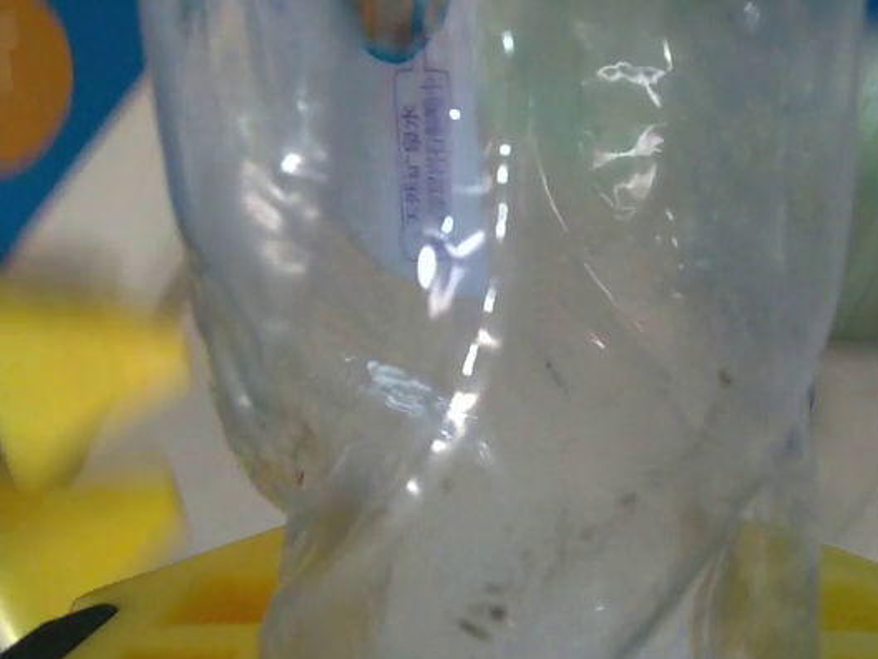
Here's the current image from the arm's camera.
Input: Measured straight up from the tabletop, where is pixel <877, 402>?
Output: 0.000 m
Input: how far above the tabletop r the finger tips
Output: 0.325 m
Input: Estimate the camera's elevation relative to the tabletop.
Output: 0.418 m
